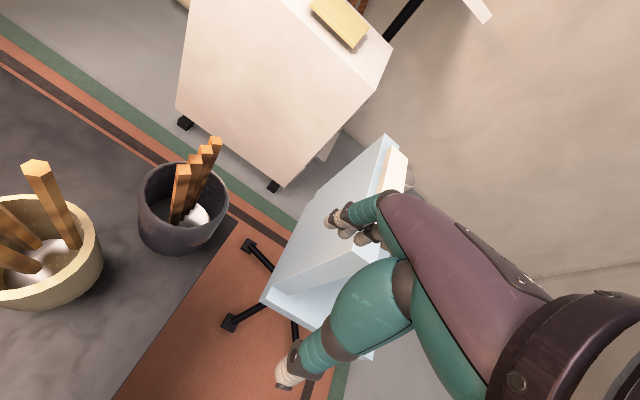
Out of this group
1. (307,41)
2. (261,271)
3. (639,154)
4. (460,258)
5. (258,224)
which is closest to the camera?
(460,258)

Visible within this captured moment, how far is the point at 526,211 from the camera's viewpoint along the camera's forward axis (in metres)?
2.236

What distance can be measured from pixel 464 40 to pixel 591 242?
2.242 meters

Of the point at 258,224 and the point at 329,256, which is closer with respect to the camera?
the point at 329,256

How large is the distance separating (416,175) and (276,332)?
186.6 centimetres

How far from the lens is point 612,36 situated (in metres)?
1.321

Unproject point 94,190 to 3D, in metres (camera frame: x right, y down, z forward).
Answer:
(-0.349, -0.015, 0.375)

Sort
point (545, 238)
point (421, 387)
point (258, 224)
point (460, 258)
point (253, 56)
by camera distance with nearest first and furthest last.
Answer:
point (460, 258), point (253, 56), point (258, 224), point (421, 387), point (545, 238)

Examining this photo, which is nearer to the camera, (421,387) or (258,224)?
(258,224)

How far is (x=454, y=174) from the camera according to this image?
2.209 meters

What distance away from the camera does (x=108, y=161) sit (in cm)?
40.3

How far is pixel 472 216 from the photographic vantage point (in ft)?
8.118

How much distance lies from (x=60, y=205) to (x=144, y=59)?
1.661 meters

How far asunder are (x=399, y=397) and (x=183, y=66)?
2.029 metres

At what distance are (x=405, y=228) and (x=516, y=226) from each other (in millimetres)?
2979

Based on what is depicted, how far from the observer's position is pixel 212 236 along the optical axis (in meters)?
0.442

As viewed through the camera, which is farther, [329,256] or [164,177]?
[329,256]

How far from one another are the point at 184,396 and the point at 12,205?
97.4 cm

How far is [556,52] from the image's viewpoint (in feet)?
4.710

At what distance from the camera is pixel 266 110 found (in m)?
1.083

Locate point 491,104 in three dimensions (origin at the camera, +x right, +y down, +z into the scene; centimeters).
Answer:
(122.3, -68.1, 172.9)

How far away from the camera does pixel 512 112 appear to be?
172.2cm

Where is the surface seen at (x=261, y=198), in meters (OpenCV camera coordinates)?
(-0.343, -0.009, 1.421)
